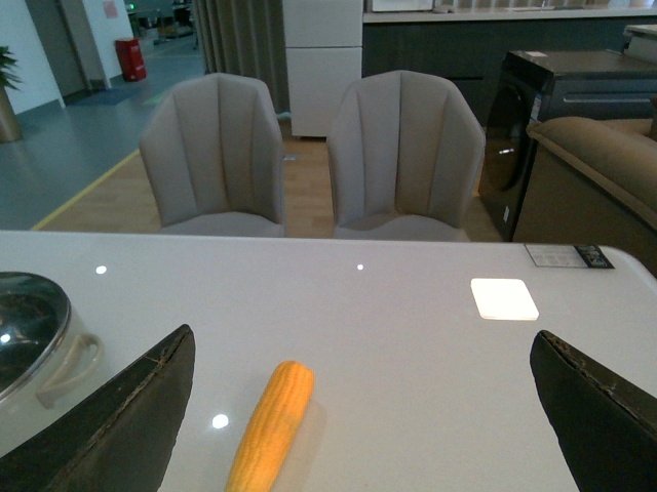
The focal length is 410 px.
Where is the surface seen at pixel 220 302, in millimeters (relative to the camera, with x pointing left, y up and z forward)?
(176, -84, 663)

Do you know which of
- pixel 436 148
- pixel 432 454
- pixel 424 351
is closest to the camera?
pixel 432 454

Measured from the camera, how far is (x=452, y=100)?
1122 mm

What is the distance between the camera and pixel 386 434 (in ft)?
1.49

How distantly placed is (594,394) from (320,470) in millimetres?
395

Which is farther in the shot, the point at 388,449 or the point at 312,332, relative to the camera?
the point at 312,332

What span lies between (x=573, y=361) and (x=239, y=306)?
0.60 metres

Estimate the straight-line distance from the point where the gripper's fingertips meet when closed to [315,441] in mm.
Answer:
391

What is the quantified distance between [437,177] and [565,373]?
3.915ft

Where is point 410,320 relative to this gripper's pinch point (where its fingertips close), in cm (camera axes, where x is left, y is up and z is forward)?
(-11.6, -8.3, 52.1)

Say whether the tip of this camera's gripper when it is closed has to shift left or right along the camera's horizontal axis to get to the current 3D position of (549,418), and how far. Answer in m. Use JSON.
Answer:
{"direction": "right", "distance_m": 0.043}

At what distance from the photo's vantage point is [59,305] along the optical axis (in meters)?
0.44

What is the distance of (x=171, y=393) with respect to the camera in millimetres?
86

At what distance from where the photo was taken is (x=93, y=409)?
7.0 cm

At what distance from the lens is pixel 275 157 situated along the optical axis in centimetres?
122.6

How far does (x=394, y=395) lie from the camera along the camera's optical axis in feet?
1.64

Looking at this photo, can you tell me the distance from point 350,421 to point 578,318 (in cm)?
40.0

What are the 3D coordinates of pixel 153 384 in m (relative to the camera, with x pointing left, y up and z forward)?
(0.034, -0.026, 0.079)

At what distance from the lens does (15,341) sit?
44.7cm

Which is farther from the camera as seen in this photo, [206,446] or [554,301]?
[554,301]

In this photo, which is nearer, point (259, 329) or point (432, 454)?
point (432, 454)

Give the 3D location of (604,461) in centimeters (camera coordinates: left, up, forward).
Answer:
(-5.3, -4.0, 7.7)

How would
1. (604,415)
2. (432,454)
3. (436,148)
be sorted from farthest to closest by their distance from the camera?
(436,148), (432,454), (604,415)

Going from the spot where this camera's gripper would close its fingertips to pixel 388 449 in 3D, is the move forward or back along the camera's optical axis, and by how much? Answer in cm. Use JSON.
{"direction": "forward", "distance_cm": 33.9}

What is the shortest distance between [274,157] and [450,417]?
3.080 ft

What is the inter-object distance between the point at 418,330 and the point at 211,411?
11.99 inches

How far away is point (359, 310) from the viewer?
25.36 inches
